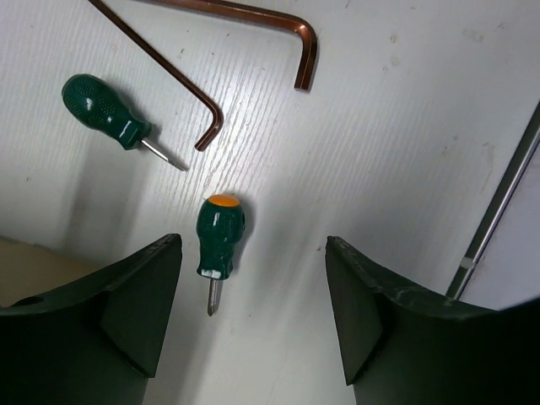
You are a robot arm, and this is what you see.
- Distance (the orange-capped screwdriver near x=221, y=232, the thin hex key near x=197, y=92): 0.104 m
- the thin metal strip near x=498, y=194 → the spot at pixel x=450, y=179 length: 0.035 m
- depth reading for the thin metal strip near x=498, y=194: 0.234 m
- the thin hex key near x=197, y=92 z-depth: 0.242 m
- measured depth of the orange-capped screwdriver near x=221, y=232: 0.228 m
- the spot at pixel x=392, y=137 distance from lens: 0.236 m
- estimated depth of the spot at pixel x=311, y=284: 0.258 m
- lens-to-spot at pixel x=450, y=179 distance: 0.236 m
